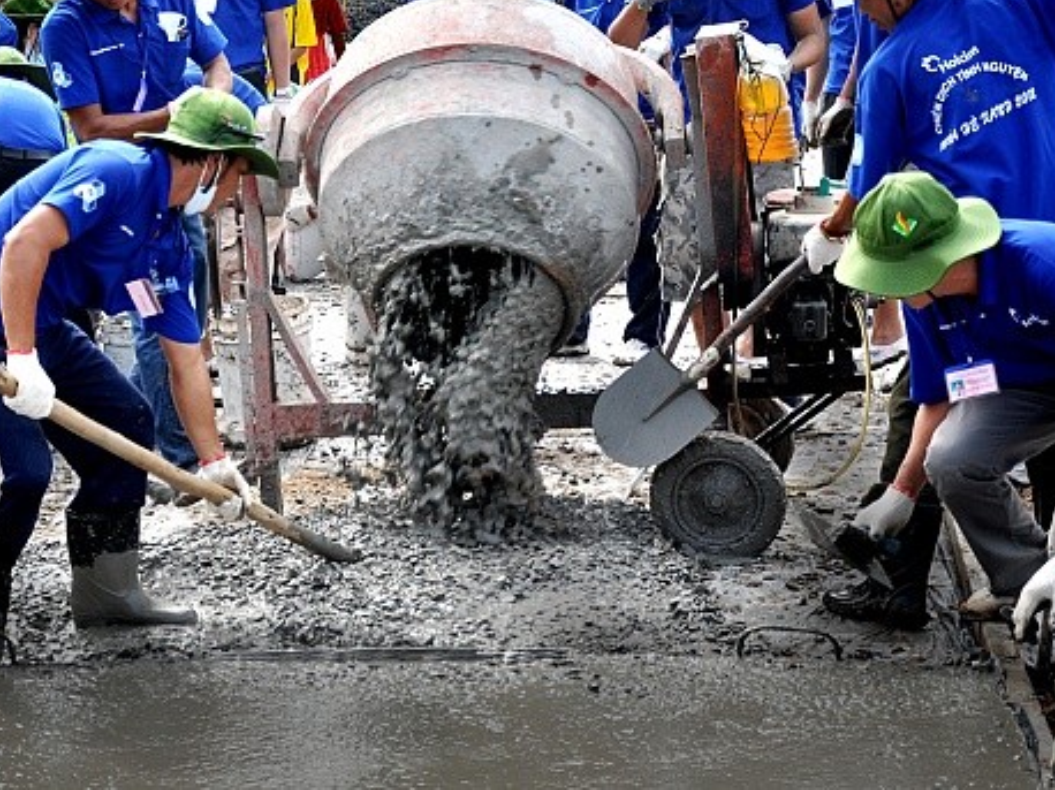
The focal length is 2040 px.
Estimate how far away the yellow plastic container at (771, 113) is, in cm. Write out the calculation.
Opposite edges: (759, 74), (774, 163)
Actual span: about 27.9 cm
Span in the image = sqrt((774 - 759)^2 + (163 - 74)^2) = 90 px
Distance = focal length * actual span / span in the image = 2040 * 27.9 / 90 = 632.4 cm
